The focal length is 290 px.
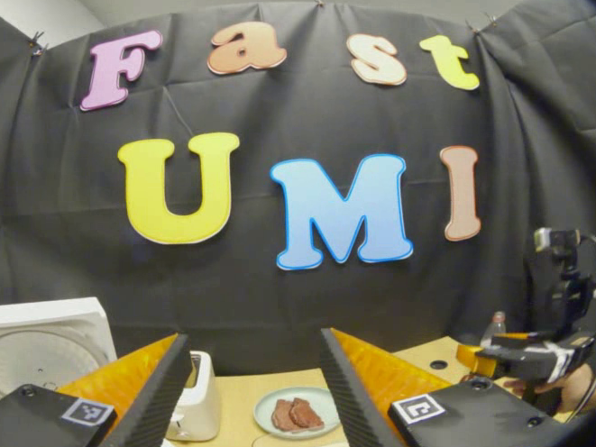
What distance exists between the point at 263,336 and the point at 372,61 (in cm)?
100.8

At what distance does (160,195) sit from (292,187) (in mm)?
356

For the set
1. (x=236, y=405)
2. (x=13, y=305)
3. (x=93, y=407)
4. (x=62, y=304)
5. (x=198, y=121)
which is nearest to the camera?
(x=93, y=407)

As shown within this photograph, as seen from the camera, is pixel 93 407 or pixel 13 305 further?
pixel 13 305

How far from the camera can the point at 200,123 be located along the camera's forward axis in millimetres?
743

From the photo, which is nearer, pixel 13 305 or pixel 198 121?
pixel 13 305

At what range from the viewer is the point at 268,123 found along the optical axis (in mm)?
745

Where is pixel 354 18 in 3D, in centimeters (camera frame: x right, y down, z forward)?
(25.0, -83.0, 78.3)

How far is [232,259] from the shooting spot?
0.728 metres

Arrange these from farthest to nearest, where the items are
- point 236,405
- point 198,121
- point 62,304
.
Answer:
point 198,121
point 236,405
point 62,304

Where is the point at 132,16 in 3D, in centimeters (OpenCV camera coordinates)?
(-146.1, -227.4, 172.3)

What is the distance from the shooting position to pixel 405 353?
809 millimetres

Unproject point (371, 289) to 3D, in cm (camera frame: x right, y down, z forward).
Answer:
(21.5, 21.3, 78.8)

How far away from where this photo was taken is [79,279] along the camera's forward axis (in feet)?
2.161

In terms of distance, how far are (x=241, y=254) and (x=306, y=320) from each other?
0.922ft

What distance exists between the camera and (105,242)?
677 millimetres

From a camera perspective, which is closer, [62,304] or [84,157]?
[62,304]

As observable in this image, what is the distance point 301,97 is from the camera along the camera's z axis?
2.468 ft

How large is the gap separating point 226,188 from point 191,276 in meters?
0.281

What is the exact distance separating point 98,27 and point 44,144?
7.664ft

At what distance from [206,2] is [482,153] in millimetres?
2608

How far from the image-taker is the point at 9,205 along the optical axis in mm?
599

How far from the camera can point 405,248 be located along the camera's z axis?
2.560 feet
